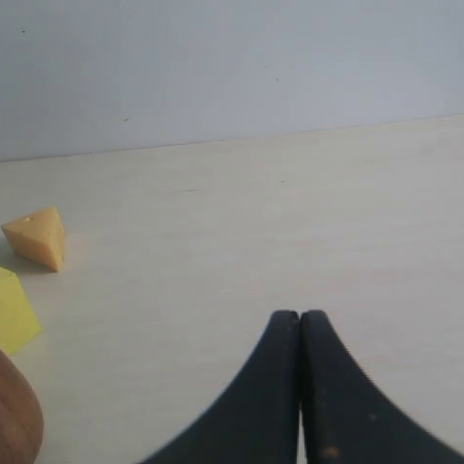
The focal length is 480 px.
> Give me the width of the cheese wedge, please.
~1.8 in.
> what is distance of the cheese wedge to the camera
~16.4 in.
